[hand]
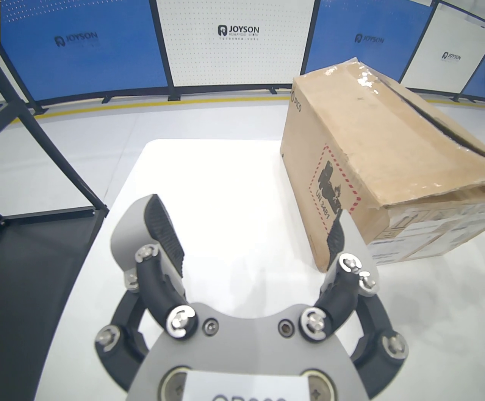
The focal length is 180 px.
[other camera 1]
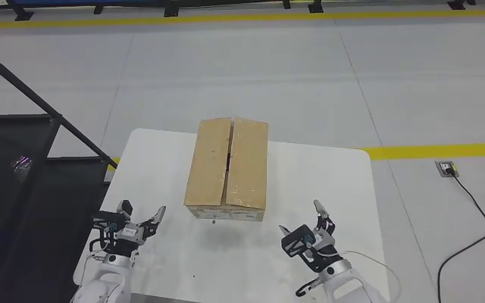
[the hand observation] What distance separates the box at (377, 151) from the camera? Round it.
18cm, roughly.
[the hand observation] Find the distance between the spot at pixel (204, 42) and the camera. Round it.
The spot at pixel (204, 42) sits about 170cm away.
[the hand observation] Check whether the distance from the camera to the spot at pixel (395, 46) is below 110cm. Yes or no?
no
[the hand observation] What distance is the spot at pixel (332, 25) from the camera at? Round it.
Around 172cm.
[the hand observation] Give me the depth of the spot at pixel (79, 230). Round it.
Looks like 50cm.
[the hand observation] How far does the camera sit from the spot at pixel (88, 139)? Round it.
The spot at pixel (88, 139) sits about 148cm away.
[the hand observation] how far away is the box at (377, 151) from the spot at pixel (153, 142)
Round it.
Close to 48cm.
